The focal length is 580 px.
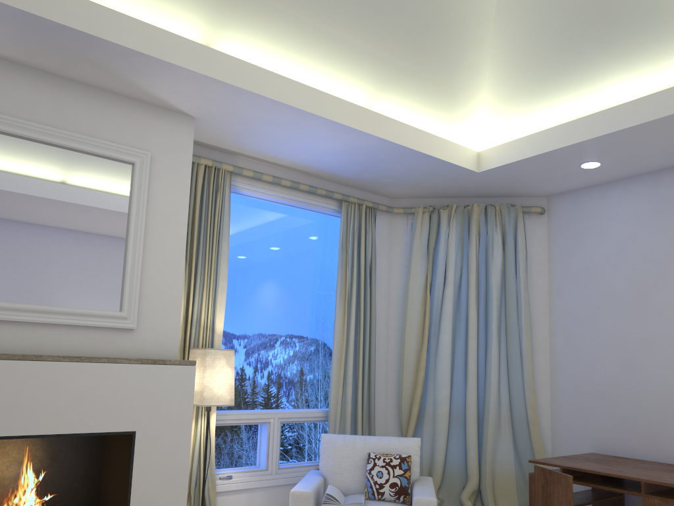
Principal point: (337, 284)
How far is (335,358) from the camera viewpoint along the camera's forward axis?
4177 mm

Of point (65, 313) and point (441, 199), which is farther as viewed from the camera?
point (441, 199)

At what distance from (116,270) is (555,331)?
3.14m

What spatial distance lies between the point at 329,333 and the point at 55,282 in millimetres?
2059

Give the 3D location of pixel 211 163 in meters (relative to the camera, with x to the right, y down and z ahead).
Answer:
(-0.79, -0.77, 3.69)

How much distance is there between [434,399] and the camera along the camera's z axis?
4.38 m

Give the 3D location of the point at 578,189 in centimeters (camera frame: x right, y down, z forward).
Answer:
(180, -71, 436)

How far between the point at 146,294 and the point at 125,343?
28 cm

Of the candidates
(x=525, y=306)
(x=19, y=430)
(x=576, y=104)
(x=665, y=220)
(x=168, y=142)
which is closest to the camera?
(x=19, y=430)

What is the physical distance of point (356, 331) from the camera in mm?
4327

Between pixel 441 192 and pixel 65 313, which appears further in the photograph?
pixel 441 192

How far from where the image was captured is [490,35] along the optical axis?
3.45 m

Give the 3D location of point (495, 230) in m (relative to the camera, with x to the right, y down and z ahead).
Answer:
(1.22, -0.41, 4.49)

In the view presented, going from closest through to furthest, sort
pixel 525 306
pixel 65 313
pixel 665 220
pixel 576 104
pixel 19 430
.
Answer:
pixel 19 430 → pixel 65 313 → pixel 576 104 → pixel 665 220 → pixel 525 306

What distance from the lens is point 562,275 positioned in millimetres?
4386

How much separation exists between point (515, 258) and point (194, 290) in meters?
2.39

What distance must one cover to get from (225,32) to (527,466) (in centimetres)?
345

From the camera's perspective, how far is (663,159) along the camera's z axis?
3.70m

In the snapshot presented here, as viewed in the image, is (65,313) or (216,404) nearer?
(65,313)

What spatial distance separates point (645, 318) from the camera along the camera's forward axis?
3.87 m

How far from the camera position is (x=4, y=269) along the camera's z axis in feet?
8.70

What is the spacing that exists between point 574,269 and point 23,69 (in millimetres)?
3711

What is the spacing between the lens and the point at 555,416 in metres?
4.30
